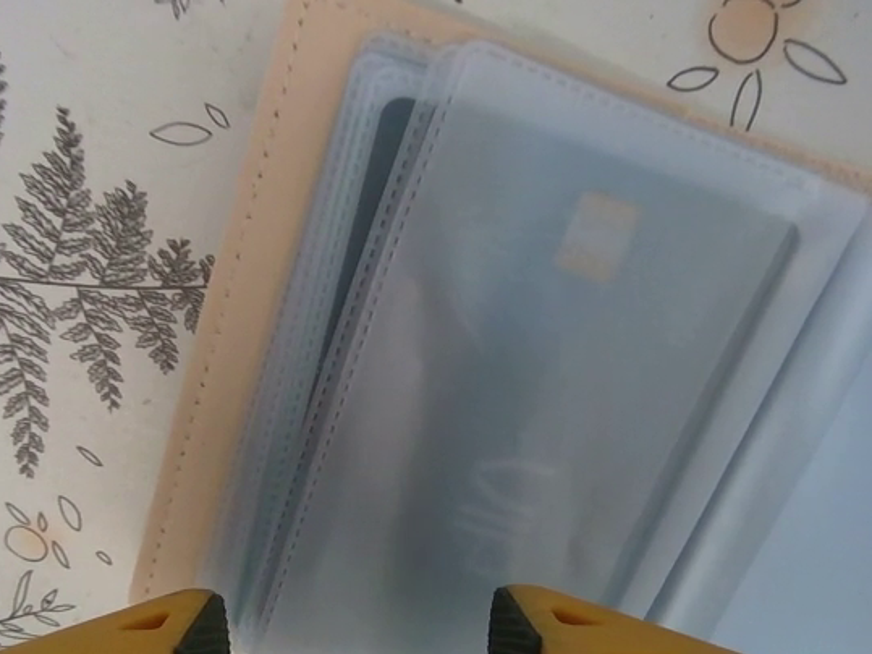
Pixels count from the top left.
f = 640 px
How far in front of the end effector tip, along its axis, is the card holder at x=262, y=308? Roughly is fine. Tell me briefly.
About 3 centimeters, forward only.
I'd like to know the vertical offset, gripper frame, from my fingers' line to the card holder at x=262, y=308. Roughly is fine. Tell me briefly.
4 centimeters up in the tool frame.
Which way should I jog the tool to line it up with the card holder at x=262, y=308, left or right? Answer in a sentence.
For the card holder at x=262, y=308, it's left.
